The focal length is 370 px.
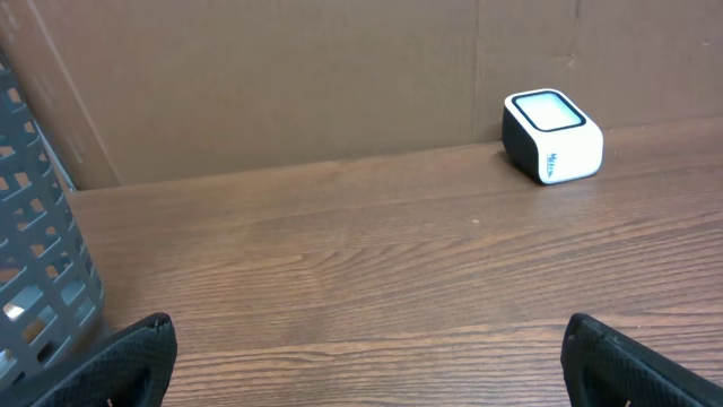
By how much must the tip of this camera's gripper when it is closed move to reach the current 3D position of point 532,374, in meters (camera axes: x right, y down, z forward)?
(0.121, 0.086, 0.161)

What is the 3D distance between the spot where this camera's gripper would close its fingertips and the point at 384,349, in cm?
21.1

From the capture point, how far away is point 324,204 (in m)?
0.504

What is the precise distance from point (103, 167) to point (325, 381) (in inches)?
26.52

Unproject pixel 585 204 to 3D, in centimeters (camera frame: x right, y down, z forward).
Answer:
(26.1, 0.0, 42.7)

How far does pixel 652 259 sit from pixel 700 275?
0.034 meters

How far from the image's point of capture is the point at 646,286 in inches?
12.21

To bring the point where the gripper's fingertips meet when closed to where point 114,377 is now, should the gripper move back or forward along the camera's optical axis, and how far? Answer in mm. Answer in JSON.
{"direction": "back", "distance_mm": 21}

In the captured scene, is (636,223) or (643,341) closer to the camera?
(643,341)

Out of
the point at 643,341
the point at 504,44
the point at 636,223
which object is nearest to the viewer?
the point at 643,341

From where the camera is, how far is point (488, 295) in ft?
1.066

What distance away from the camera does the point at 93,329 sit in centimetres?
29.8

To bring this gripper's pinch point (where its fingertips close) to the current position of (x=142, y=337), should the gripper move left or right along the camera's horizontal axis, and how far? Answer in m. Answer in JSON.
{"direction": "left", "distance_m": 0.049}

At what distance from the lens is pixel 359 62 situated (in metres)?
0.570

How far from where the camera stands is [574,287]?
0.319 meters

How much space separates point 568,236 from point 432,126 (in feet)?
0.999

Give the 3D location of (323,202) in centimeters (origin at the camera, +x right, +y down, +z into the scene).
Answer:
(-5.4, -0.2, 50.8)

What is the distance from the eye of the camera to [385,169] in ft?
1.881

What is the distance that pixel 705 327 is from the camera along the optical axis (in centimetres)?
27.1

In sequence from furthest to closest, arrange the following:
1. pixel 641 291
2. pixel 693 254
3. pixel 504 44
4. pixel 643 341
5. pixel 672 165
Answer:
pixel 504 44, pixel 672 165, pixel 693 254, pixel 641 291, pixel 643 341

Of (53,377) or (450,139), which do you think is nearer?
(53,377)

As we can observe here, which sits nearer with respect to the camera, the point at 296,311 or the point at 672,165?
the point at 296,311

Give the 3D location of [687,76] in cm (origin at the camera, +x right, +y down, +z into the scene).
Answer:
(50.9, -20.0, 56.9)

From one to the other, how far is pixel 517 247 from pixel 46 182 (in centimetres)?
40.1

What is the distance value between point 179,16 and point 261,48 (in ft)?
0.426

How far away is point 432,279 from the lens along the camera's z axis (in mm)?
351

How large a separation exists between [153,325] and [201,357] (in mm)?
254
